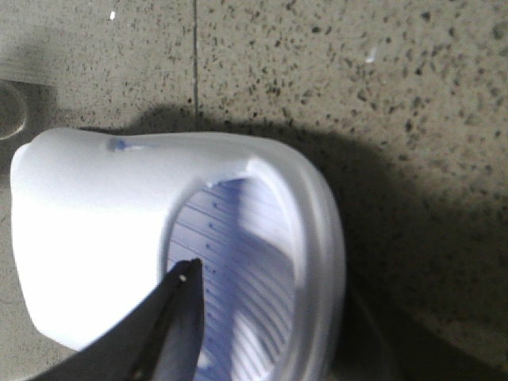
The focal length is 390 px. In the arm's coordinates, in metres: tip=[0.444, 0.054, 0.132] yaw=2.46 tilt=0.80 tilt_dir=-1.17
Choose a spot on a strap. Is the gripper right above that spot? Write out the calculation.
Strap: at (88, 223)
Going straight down, the gripper lands at: (274, 284)
Error right in the picture ≈ -0.061 m
Error up in the picture ≈ 0.018 m
Picture right, in the arm's axes = (cos(yaw), sin(yaw)) = (cos(2.46), sin(2.46)) = (-0.777, 0.630)
Picture up, in the arm's axes = (-sin(yaw), cos(yaw)) = (-0.630, -0.777)
Move = error right × picture right + error up × picture up = -0.061 × (-0.777, 0.630) + 0.018 × (-0.630, -0.777) = (0.036, -0.052) m
Target = tip + move = (0.444, 0.054) + (0.036, -0.052) = (0.480, 0.002) m
Distance to move = √(0.036² + (-0.052)²) = 0.063 m
Lined up (within 0.02 m)? 0.063 ≥ 0.02, so no
